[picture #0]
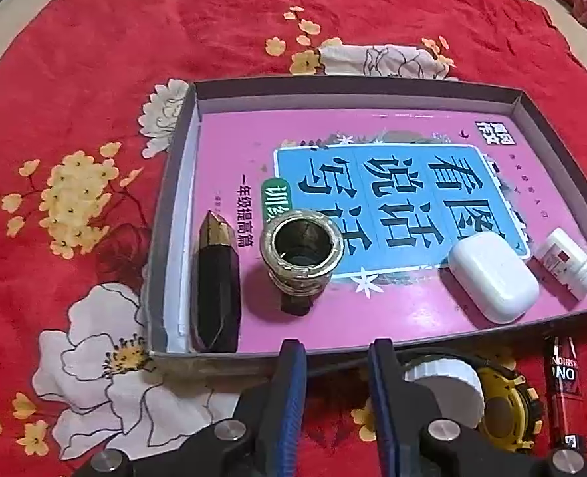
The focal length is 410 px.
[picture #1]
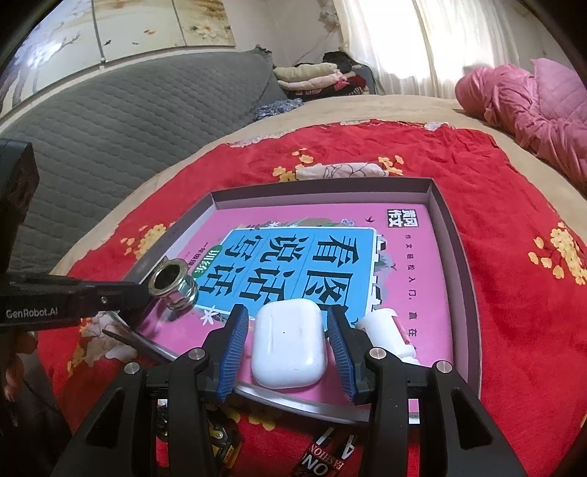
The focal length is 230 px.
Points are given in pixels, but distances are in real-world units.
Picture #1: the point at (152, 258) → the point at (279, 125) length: 77 cm.
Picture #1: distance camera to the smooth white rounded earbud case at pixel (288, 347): 12 cm.
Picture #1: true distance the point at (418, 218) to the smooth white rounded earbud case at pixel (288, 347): 18 cm.
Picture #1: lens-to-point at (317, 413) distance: 8 cm.
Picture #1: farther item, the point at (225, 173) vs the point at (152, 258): The point at (225, 173).
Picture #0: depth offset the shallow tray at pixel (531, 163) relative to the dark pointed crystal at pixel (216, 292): 10 cm.
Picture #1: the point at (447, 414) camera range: 4 cm.
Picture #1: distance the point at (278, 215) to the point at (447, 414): 25 cm.
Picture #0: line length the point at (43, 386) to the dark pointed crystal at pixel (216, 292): 11 cm.
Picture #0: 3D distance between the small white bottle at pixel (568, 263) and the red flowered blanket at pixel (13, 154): 43 cm.
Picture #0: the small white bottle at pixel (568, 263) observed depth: 22 cm.
